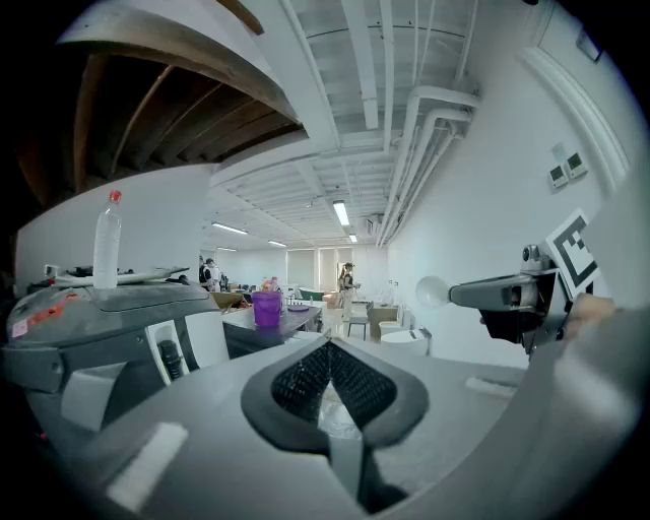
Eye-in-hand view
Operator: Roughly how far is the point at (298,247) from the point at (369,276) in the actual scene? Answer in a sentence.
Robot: My estimate is 8.5 ft.
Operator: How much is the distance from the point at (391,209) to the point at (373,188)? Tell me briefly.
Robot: Best guess: 1.6 ft.
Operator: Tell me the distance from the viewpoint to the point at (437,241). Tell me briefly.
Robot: Estimated at 5.4 ft.
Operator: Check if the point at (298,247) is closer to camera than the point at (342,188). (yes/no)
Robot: no
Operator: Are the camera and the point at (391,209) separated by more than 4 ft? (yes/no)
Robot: yes
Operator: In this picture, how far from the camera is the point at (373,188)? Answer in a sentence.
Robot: The point at (373,188) sits about 7.9 ft away.
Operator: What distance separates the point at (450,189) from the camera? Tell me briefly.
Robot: Roughly 4.0 ft from the viewpoint.
